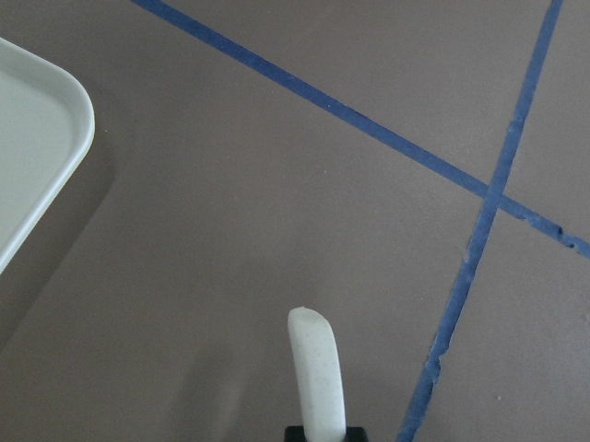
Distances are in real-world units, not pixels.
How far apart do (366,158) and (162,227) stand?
0.12 m

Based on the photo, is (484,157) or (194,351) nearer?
(194,351)

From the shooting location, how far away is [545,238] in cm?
26.3

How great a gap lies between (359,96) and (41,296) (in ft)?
0.66

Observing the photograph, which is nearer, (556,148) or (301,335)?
(301,335)

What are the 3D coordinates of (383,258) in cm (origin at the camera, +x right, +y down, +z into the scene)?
(4.9, 1.9, 23.7)

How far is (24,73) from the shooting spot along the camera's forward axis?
0.22 m

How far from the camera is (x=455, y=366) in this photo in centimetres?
23.0

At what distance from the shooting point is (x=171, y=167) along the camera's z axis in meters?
0.23

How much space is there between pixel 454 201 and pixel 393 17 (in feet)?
0.42

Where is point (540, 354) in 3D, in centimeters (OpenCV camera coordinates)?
(13.9, 7.4, 24.2)

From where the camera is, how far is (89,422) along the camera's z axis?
188 mm

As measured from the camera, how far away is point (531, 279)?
0.831 feet

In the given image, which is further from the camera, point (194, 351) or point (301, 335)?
point (194, 351)

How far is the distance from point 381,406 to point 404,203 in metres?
0.11

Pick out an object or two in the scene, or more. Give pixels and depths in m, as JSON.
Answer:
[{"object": "handle", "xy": [316, 374], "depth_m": 0.151}]

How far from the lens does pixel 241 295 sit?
21.6cm

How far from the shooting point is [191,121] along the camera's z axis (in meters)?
0.23
